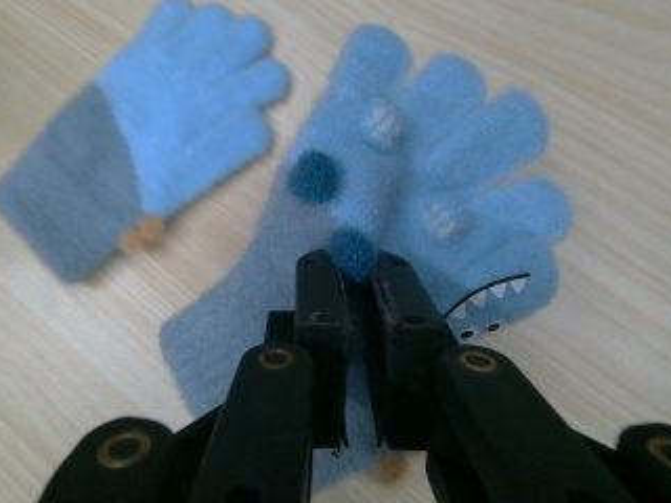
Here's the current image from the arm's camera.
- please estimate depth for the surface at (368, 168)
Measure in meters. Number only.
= 0.096
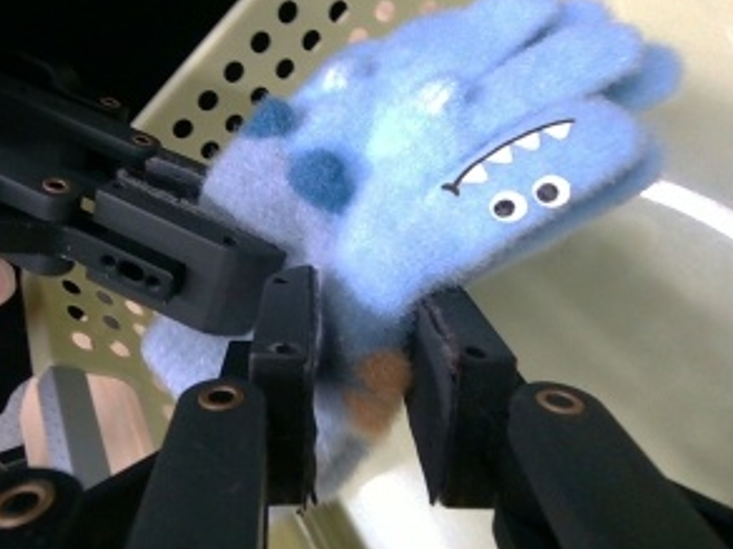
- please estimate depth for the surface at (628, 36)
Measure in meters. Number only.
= 0.112
